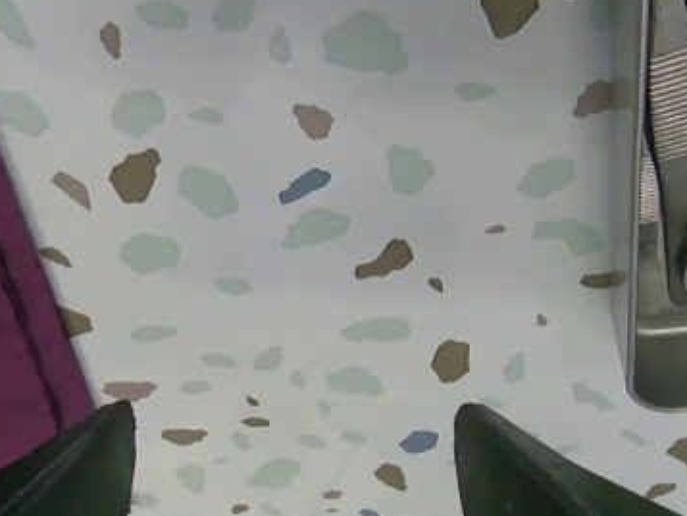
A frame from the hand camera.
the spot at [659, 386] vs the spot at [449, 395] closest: spot at [659, 386]
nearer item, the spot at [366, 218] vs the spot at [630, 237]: spot at [630, 237]
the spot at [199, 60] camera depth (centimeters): 18.3
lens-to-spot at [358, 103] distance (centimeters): 18.8
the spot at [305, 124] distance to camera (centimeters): 19.3
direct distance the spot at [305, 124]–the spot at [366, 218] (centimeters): 3.3
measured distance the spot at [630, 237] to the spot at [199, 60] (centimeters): 10.9
